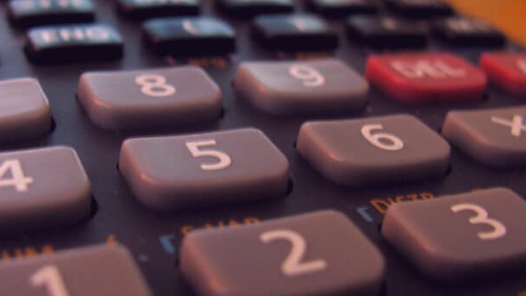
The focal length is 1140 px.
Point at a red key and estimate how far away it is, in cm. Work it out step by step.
Pixel: (426, 78)
Edge pixels: (366, 72), (486, 84)
Span in pixels = sqrt((486 - 366)**2 + (84 - 72)**2) = 121 px
Real span ~ 1.1 cm
Depth = focal length * real span / span in pixels = 1140 * 1.1 / 121 = 10.4 cm
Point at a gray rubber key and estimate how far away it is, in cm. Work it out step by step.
Pixel: (281, 266)
Edge pixels: (183, 273), (383, 259)
Span in pixels = sqrt((383 - 183)**2 + (273 - 259)**2) = 200 px
Real span ~ 1.2 cm
Depth = focal length * real span / span in pixels = 1140 * 1.2 / 200 = 6.8 cm
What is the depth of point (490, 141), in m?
0.089
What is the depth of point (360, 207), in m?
0.081
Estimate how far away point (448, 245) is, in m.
0.075
